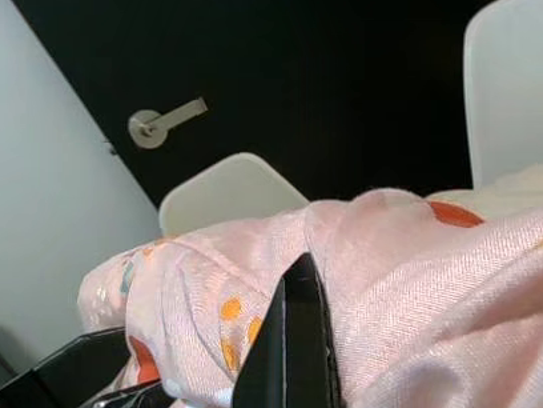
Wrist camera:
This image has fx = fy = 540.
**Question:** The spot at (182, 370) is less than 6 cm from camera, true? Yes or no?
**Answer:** no

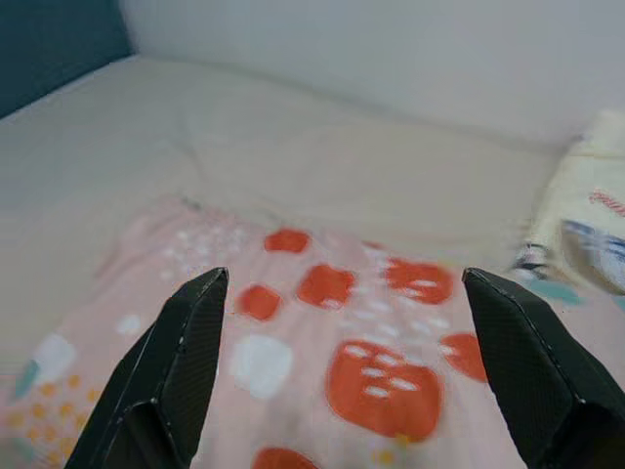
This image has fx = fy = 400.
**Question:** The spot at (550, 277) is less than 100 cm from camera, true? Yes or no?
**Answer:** yes

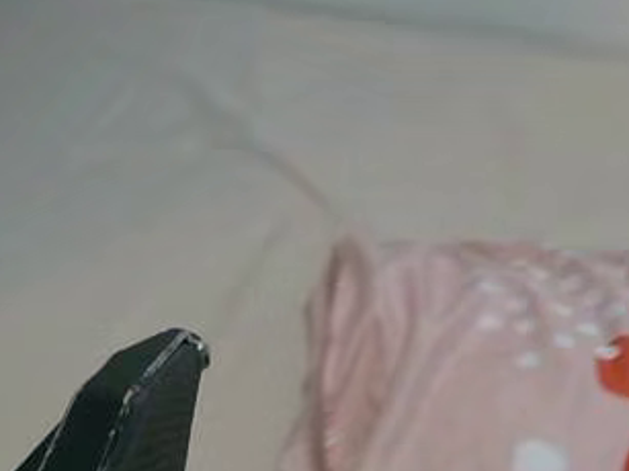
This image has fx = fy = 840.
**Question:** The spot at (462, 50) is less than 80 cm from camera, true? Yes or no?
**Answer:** no

